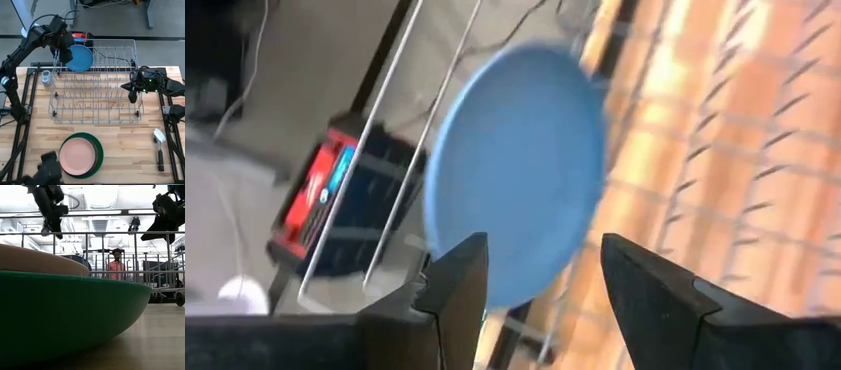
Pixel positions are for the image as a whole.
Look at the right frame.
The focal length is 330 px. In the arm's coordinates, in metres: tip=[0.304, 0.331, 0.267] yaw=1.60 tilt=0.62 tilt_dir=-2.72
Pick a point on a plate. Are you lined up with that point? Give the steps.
Plate: pixel (516, 170)
Going straight down, the gripper lands at: (590, 257)
Error right in the image ~ -0.039 m
Error up in the image ~ 0.057 m
Image right, in the arm's axes = (cos(yaw), sin(yaw)) = (cos(1.60), sin(1.60)) = (-0.029, 1.000)
Image up, in the arm's axes = (-sin(yaw), cos(yaw)) = (-1.000, -0.029)
Move = error right * image right + error up * image up = -0.039 * (-0.029, 1.000) + 0.057 * (-1.000, -0.029) = (-0.056, -0.041) m
Target = tip + move = (0.304, 0.331) + (-0.056, -0.041) = (0.248, 0.290) m
Distance to move = sqrt((-0.056)**2 + (-0.041)**2) = 0.069 m
Lined up (within 0.02 m)? 0.069 >= 0.02, so no
